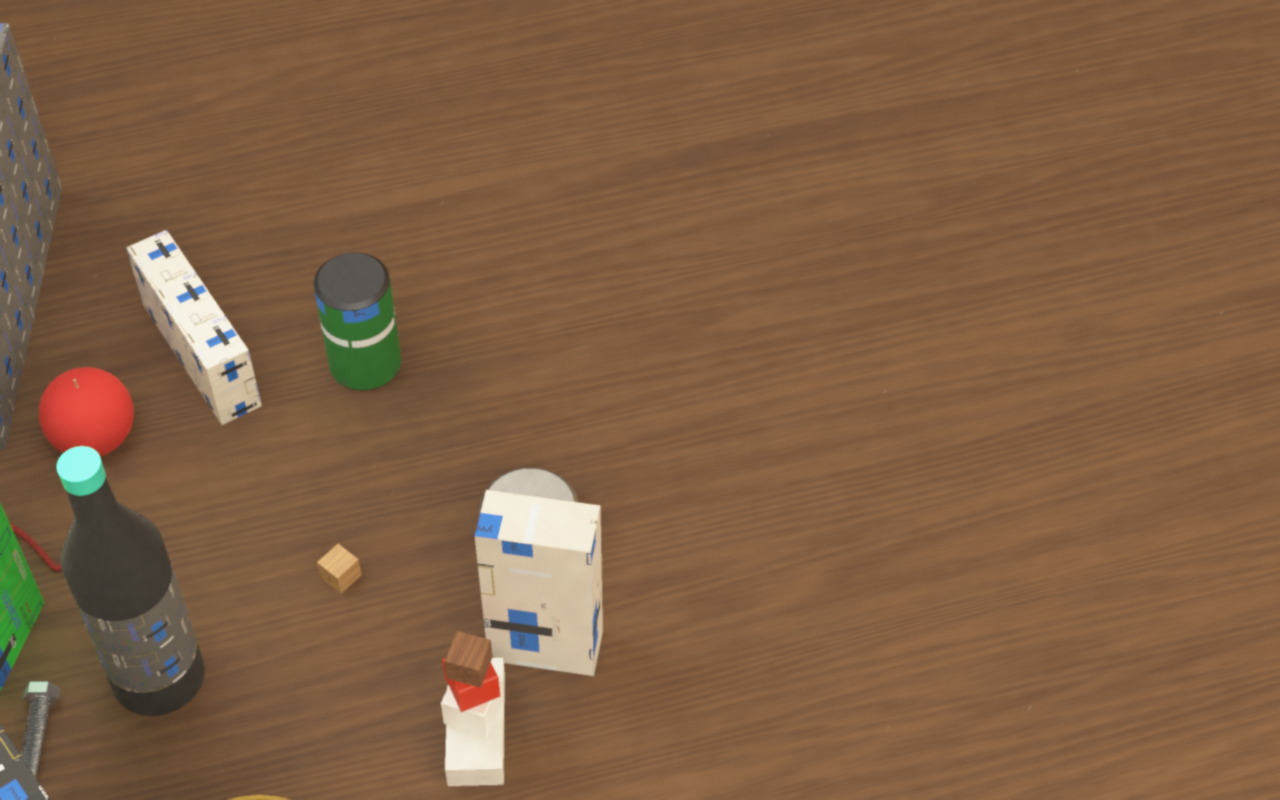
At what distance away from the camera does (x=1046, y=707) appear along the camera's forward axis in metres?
1.65

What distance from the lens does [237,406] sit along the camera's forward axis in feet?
5.92

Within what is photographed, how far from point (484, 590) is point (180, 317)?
411 millimetres

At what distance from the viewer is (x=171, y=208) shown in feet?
6.46

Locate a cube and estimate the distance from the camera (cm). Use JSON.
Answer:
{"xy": [468, 659], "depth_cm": 152.7}

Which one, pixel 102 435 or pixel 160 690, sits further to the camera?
pixel 102 435

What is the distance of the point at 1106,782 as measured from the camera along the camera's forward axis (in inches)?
63.24

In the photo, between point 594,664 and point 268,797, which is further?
point 594,664

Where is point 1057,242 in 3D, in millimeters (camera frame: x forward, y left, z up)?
(1948, -402, 152)

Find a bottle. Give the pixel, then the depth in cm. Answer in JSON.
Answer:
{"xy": [127, 594], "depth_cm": 149.3}

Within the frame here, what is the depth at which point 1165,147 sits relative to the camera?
202.4cm

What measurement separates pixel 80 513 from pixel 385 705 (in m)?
0.32

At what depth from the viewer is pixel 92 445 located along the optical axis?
174.7cm

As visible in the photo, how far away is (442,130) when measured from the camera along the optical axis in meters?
2.03

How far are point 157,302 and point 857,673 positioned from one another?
0.70m

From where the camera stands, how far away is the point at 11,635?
5.408ft

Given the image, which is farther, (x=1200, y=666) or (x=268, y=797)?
(x=1200, y=666)

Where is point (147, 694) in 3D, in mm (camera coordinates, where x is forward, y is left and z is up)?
(1608, 391, -234)

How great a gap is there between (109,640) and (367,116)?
70.0 cm
